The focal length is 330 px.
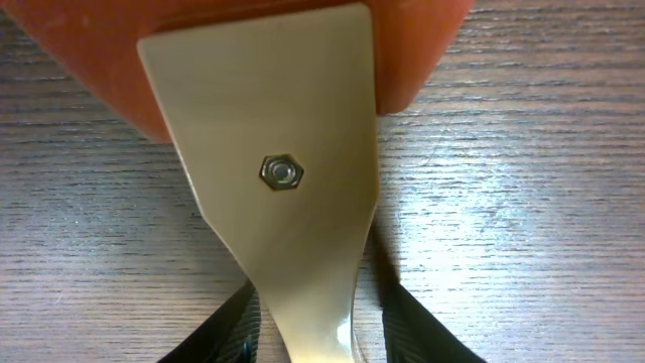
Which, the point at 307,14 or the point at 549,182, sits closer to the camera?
the point at 307,14

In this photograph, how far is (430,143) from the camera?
0.236 ft

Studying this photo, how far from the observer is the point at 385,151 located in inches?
2.87

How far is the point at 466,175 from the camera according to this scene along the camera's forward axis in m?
0.076

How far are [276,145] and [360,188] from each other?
17mm

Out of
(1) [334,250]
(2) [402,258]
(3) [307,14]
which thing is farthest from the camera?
(2) [402,258]

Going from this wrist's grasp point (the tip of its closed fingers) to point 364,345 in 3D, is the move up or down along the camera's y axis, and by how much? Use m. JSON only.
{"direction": "down", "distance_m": 0.019}

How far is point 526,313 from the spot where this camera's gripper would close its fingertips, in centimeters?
6.4

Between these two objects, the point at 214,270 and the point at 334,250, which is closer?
the point at 334,250

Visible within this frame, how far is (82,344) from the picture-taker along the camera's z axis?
0.347 feet

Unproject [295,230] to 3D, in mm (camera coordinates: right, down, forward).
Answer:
(-5, 10, 63)

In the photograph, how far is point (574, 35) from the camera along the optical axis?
61 mm

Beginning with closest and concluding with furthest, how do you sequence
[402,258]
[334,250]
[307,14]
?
[307,14] → [334,250] → [402,258]

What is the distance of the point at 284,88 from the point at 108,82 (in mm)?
29

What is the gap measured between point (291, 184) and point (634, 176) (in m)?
0.081

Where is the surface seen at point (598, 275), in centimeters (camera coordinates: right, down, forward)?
(7.9, 2.7, 9.2)

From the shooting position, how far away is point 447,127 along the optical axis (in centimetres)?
7.0

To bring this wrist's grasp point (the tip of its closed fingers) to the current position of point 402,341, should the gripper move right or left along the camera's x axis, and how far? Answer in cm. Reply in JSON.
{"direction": "right", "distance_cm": 1.9}

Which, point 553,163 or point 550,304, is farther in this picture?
point 550,304

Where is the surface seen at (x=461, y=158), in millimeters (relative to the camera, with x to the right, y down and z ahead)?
(32, -5, 74)

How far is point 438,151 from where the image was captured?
73 millimetres

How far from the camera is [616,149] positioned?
0.239 feet

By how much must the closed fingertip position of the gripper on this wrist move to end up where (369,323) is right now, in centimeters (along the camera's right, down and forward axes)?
(1.6, 0.9, 0.6)

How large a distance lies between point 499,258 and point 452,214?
2.2 cm

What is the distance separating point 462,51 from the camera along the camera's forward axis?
63 mm

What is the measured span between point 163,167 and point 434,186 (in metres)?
0.063

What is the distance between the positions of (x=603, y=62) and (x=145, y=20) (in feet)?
0.272
